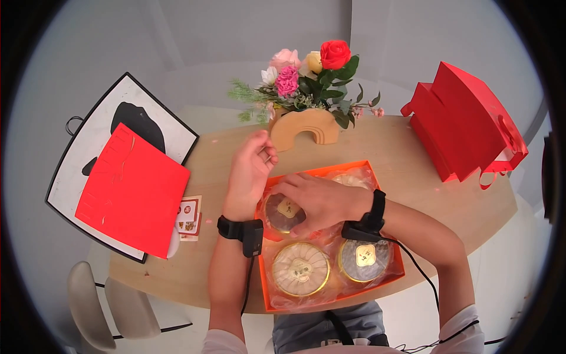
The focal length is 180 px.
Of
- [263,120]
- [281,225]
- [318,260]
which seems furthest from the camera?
[263,120]

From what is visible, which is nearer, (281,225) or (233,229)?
(233,229)

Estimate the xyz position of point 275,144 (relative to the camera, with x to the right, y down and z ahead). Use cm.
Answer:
(-1.4, -9.3, 50.3)

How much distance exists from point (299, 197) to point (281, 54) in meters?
0.350

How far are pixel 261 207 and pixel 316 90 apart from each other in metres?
0.288

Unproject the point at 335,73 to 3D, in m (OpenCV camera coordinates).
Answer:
(0.107, -0.203, 0.297)

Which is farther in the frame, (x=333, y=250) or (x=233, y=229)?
(x=333, y=250)

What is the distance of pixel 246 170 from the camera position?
30.0cm

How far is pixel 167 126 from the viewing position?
509 millimetres

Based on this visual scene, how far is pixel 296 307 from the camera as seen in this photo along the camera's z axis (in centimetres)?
26.4

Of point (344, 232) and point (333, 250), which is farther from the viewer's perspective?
point (333, 250)

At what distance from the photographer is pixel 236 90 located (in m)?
0.382

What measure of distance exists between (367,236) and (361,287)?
11.8 centimetres

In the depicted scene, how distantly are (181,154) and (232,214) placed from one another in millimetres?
391

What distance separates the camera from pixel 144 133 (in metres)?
0.449

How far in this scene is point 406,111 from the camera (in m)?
0.524

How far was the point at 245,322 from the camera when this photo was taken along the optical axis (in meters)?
1.513

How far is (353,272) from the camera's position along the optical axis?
29.3 centimetres

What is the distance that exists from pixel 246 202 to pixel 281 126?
237mm

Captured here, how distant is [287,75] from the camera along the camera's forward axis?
1.079 feet

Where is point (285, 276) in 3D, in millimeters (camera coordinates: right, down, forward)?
(9, 185, 309)

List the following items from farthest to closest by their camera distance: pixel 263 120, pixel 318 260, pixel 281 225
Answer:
pixel 263 120
pixel 281 225
pixel 318 260

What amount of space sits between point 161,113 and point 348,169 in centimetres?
60.0
